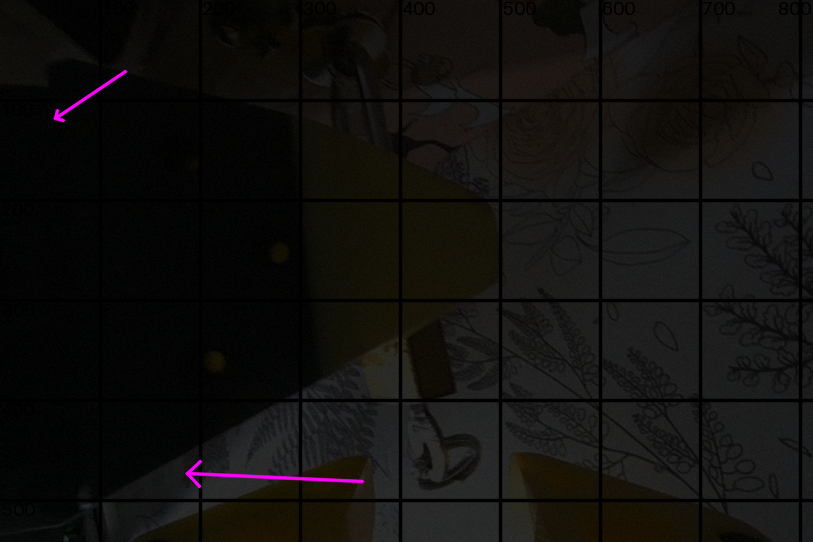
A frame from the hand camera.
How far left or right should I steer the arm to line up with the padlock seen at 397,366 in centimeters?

Left: 0.8 cm.

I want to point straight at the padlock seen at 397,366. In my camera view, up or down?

Up.

